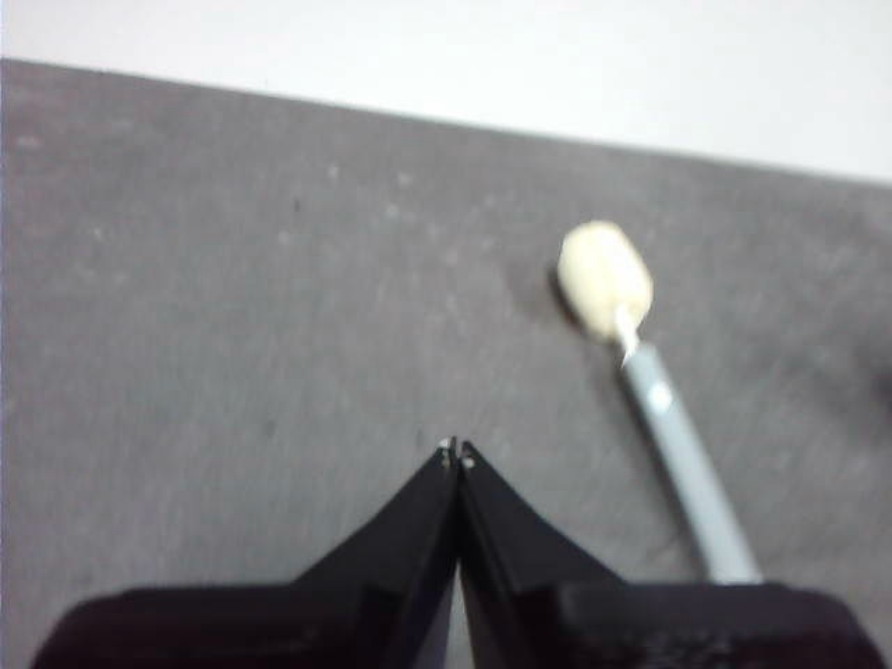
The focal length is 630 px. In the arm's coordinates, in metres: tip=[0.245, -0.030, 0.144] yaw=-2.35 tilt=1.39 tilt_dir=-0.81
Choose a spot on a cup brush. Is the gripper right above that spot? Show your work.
Cup brush: at (605, 279)
Spot straight below the gripper: below the picture
Error right in the picture ≈ 0.109 m
Error up in the picture ≈ 0.267 m
Picture right, in the arm's axes = (cos(yaw), sin(yaw)) = (cos(-2.35), sin(-2.35)) = (-0.703, -0.711)
Picture up, in the arm's axes = (-sin(yaw), cos(yaw)) = (0.711, -0.703)
Move = error right · picture right + error up · picture up = 0.109 · (-0.703, -0.711) + 0.267 · (0.711, -0.703) = (0.113, -0.265) m
New position = tip + move = (0.245, -0.030) + (0.113, -0.265) = (0.358, -0.295) m
Length of the move = √(0.113² + (-0.265)²) = 0.288 m
Lined up (within 0.02 m)? 0.288 ≥ 0.02, so no
